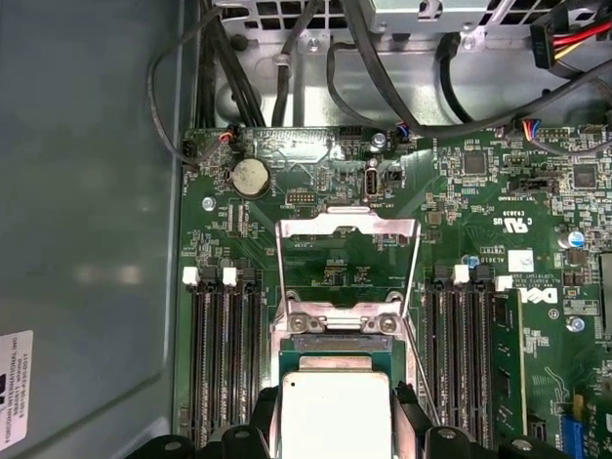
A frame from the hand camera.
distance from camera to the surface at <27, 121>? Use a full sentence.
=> In this image, the depth of the surface at <27, 121> is roughly 11.0 cm.
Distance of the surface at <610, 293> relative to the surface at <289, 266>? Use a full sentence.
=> Measured in 3D, the distance from the surface at <289, 266> to the surface at <610, 293> is 16.6 cm.
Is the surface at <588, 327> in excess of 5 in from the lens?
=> yes
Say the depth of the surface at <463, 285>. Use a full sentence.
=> From the viewpoint of this photo, the surface at <463, 285> is 19.6 cm away.
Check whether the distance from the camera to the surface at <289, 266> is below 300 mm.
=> yes
